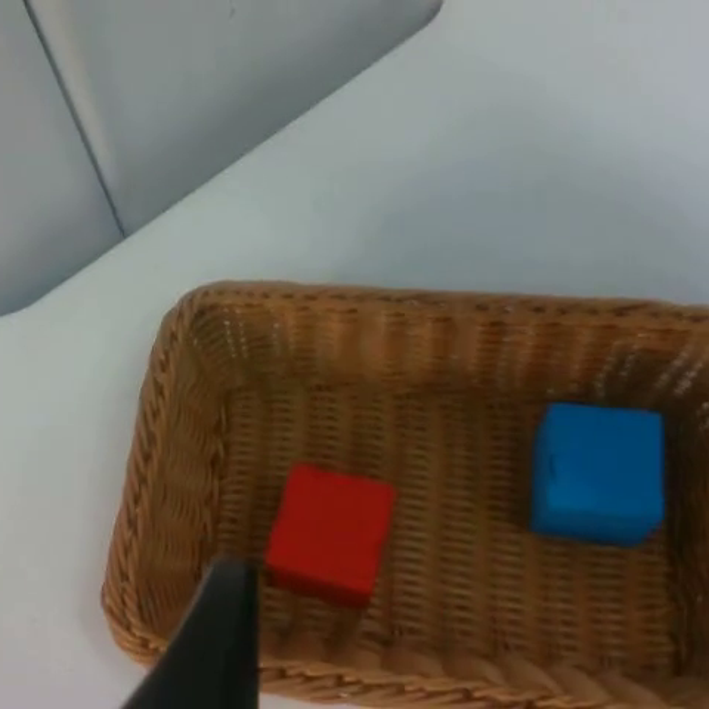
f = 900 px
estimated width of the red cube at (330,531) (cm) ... 5
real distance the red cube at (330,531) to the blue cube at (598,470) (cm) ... 12
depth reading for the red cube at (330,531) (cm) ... 41
